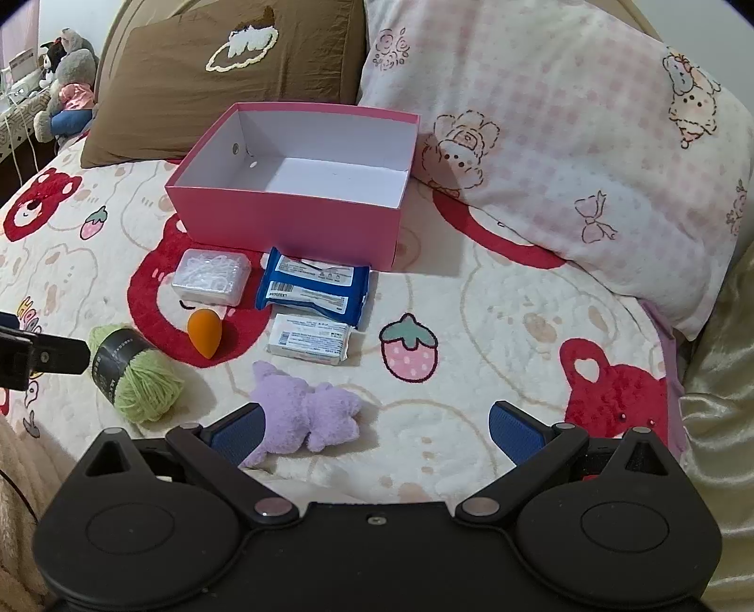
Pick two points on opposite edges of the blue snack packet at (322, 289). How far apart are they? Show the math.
Real size ≈ 11.7 cm
Edges: (262, 277), (366, 298)
Size in pixels = sqrt((366 - 262)^2 + (298 - 277)^2) = 106 px
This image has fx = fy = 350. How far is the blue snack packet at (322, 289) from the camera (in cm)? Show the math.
Distance = focal length * real size / size in pixels = 350 * 11.7 / 106 = 38.6 cm
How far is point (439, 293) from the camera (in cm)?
39.4
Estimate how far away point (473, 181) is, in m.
0.443
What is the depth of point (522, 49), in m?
0.306
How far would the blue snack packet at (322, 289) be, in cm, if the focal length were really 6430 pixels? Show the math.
Distance = focal length * real size / size in pixels = 6430 * 11.7 / 106 = 709.7 cm
